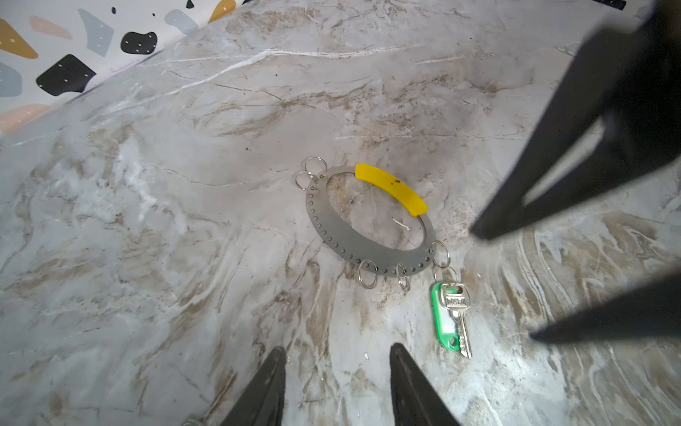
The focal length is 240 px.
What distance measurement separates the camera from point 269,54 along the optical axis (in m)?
0.329

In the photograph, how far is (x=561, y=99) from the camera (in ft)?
0.280

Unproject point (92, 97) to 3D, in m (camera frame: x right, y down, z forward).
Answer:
(-0.307, -0.151, 0.299)

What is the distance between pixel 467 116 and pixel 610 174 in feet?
0.676

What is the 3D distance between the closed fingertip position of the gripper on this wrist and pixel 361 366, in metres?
0.103

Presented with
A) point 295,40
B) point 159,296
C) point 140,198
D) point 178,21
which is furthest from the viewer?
point 178,21

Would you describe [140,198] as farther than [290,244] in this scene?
Yes

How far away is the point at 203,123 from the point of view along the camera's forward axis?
28.0 cm

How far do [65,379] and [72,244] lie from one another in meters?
0.110

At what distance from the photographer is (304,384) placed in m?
0.178

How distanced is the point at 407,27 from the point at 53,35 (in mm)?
452

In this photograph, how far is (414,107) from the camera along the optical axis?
286mm

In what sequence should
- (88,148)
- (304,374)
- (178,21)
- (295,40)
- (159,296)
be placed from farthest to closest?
(178,21) > (295,40) > (88,148) > (159,296) > (304,374)

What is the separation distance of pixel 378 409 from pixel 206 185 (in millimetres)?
243

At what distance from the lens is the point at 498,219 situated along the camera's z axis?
4.23 inches

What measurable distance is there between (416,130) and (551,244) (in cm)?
16.7

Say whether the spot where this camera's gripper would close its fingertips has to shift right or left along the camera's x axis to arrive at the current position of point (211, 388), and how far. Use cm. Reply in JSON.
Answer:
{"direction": "left", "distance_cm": 9.2}

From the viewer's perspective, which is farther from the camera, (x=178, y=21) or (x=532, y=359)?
(x=178, y=21)

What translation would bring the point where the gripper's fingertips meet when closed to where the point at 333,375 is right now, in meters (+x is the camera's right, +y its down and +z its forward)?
(-0.001, 0.055, 0.086)

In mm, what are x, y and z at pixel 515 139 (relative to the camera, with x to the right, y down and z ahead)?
(201, -89, 265)

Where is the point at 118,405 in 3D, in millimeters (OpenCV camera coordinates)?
(-159, 124, 173)

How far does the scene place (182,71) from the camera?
0.318 m

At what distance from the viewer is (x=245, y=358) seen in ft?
0.605

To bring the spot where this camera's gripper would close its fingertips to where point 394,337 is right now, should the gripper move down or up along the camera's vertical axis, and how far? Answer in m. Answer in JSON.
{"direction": "down", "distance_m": 0.033}

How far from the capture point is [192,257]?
217mm

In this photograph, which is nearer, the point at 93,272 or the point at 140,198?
the point at 93,272

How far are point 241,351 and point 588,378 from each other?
0.264 m
